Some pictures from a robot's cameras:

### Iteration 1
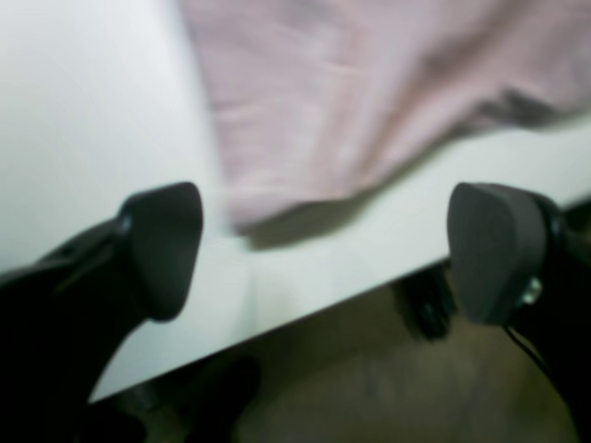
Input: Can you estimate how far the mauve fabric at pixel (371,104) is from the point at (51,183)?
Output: 17.8 centimetres.
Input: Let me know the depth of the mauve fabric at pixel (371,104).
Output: 18.9 centimetres.
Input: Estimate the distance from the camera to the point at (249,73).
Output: 18.9 centimetres.
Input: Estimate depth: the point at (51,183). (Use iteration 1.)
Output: 19.0 centimetres.
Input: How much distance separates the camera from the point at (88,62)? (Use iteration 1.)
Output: 18.2 centimetres.

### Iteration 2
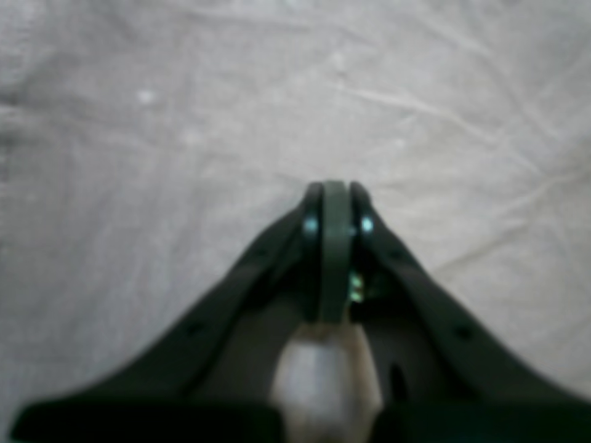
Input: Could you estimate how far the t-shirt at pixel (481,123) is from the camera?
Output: 15.8 centimetres.
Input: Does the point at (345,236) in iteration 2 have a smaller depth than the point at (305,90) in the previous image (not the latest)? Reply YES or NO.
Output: YES.
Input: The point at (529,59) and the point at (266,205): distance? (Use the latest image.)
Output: 15.3 centimetres.
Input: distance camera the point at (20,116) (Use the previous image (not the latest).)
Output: 18.5 centimetres.
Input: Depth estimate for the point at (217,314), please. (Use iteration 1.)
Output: 20.0 centimetres.
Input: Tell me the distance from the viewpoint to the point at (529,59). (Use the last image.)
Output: 16.0 centimetres.
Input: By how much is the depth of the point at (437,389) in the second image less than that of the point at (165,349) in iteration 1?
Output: 14.2 centimetres.
